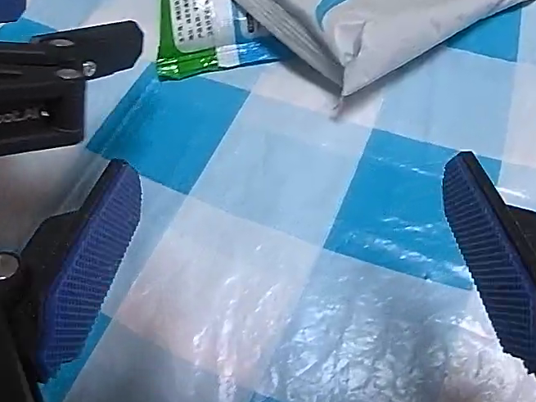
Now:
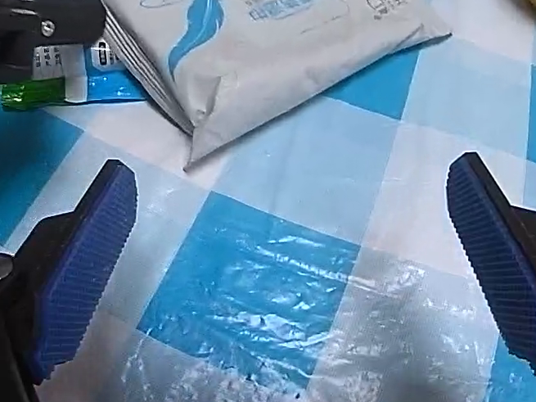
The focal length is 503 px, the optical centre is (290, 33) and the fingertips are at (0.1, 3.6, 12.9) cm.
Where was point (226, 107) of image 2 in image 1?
[372, 47]
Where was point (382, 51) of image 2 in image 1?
[491, 8]
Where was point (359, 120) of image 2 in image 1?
[482, 63]
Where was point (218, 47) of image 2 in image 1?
[354, 5]
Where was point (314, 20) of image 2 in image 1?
out of view
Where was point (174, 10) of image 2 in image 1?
out of view
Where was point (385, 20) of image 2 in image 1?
out of view
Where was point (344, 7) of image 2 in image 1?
out of view
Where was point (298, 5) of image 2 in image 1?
out of view
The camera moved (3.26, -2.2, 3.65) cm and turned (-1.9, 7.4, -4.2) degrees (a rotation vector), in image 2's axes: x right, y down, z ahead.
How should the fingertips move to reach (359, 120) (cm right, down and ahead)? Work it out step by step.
Same point in image 1: (482, 63)
Lens distortion: small
Corrected for the turn = (482, 63) rotated by (1.9, -7.4, 4.2) degrees = (409, 57)
Disparity in y = 57 − 120 = -63 px
Pixels from centre = 57 − 33 = 24 px
Depth = (focal length × move down − pixels from centre × move ahead) ÷ disparity = (503 × (-2.2) − 24 × 3.65) ÷ (-63) = (-1106.6 − 87.6) ÷ (-63) = -1194.2 ÷ (-63) = 19.0 cm
Right of the camera = (x − centre x) × depth ÷ focal length = (359 − 290) × 19.0 ÷ 503 = 2.6 cm
Down from the camera = (y − centre y) × depth ÷ focal length = (120 − 33) × 19.0 ÷ 503 = 3.3 cm
Offset = (right, down, depth) − fingertips = (2.6, 3.3, 19.0) − (0.1, 3.6, 12.9) = (2.5, -0.3, 6.1) cm
Would closing now pinch that exact spot? no
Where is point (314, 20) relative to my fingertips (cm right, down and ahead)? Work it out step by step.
Same point in image 1: out of view, so can't triangulate
Estimated depth ≈ 20.4 cm
Right of the camera = (x − centre x) × depth ÷ focal length = (314 − 290) × 20.4 ÷ 503 = 1.0 cm
Down from the camera = (y − centre y) × depth ÷ focal length = (20 − 33) × 20.4 ÷ 503 = -0.5 cm
Offset = (right, down, depth) − fingertips = (1.0, -0.5, 20.4) − (0.1, 3.6, 12.9) = (0.9, -4.1, 7.5) cm
Would closing now pinch that exact spot? no
